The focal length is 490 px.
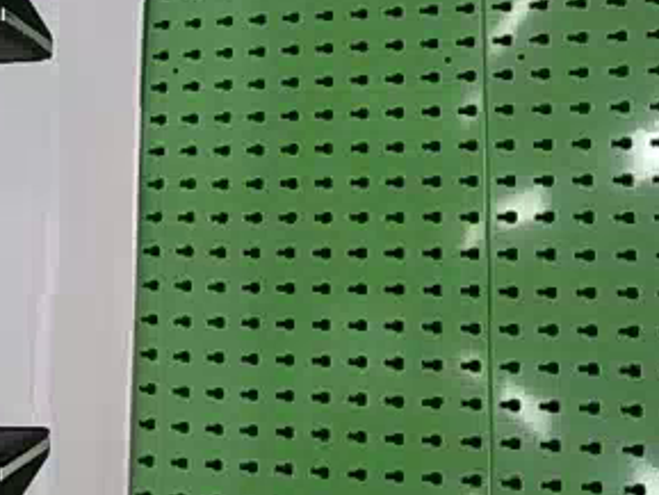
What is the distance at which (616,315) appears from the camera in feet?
2.300

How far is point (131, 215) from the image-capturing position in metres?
0.725

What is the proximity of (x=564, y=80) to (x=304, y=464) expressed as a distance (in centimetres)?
66.6

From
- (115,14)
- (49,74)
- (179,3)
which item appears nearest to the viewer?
(49,74)

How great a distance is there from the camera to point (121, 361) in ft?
2.278

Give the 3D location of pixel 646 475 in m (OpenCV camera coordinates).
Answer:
(0.416, 0.301, 0.681)

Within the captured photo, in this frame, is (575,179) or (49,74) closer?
(49,74)

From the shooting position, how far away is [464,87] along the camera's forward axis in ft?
2.427

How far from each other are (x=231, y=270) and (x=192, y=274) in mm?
61

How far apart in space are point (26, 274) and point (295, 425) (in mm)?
413

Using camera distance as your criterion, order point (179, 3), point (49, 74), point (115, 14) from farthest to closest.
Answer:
point (179, 3), point (115, 14), point (49, 74)

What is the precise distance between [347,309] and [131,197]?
0.367 meters

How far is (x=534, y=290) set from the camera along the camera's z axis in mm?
709

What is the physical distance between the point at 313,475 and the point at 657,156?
65.9cm

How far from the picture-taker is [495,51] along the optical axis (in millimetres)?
742

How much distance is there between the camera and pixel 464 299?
0.713 meters

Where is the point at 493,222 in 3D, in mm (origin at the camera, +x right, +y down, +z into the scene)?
(232, -36, 720)

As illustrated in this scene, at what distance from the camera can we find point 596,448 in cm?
69.6

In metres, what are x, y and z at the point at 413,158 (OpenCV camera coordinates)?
(0.122, -0.131, 0.734)

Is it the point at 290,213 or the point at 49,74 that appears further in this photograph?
the point at 290,213

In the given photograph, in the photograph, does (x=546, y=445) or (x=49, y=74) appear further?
(x=546, y=445)

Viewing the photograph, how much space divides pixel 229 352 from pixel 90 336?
0.647ft

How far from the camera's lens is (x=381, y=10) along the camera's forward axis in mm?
756
